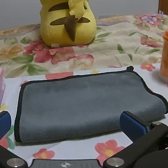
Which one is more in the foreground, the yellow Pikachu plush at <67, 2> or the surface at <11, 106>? surface at <11, 106>
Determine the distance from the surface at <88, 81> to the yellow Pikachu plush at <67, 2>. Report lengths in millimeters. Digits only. 342
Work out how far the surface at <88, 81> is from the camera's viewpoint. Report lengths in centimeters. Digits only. 41.6
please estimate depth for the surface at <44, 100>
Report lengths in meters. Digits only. 0.348
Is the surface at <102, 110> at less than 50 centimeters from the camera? yes
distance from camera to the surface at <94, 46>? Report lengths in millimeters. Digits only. 649
